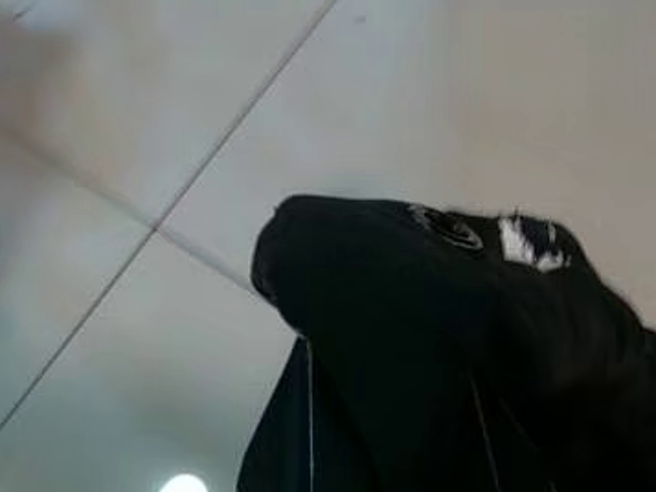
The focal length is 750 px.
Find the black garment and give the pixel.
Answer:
[509, 380]

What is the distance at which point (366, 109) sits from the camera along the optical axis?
2.795ft

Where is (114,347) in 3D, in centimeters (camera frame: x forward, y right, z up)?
(82.9, -23.8, -11.4)

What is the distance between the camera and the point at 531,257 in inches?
4.54

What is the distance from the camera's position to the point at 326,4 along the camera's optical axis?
0.916 meters

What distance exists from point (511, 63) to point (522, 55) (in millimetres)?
15

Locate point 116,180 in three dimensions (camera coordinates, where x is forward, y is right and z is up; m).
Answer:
(0.900, -0.259, 0.080)

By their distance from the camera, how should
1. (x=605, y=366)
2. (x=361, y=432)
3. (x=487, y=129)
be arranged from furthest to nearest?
(x=487, y=129)
(x=605, y=366)
(x=361, y=432)

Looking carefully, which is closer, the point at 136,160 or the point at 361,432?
the point at 361,432

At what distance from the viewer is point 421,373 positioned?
0.082 meters

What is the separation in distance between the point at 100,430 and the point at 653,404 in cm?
76.7

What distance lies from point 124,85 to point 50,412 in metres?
0.413

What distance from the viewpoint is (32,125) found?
0.959 meters

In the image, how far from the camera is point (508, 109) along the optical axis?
2.655 ft

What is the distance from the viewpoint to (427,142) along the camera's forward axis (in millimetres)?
818

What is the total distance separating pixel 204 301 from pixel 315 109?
0.844 ft

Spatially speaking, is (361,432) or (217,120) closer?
(361,432)

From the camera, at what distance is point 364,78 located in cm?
86.7
